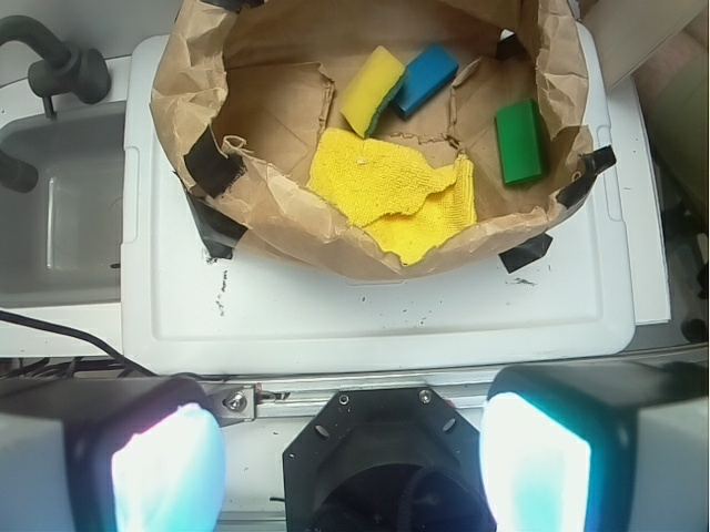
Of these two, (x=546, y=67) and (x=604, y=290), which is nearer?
(x=546, y=67)

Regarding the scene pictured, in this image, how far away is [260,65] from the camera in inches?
11.93

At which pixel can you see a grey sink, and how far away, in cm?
(60, 211), 33.7 cm

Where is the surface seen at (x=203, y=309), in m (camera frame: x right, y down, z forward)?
(-0.108, 0.031, 0.294)

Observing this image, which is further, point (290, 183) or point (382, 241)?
point (382, 241)

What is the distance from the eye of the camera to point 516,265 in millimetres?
280

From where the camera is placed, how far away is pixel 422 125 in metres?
0.301

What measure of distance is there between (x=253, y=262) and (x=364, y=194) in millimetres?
103

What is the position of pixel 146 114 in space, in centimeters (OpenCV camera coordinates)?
(-16.7, -13.7, 31.0)

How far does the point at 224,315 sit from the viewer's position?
0.292 meters

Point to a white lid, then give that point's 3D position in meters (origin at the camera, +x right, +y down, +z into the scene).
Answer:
(387, 311), at (0.039, 0.032, 0.288)

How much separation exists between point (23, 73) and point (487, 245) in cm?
45.8

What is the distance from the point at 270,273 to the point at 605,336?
27.4cm

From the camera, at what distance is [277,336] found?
289mm

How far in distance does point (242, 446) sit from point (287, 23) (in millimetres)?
337

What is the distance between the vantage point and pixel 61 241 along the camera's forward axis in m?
0.328

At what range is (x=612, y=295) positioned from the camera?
0.283 metres

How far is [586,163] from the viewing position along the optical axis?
16.6 cm

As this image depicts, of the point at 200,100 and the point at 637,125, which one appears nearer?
the point at 200,100
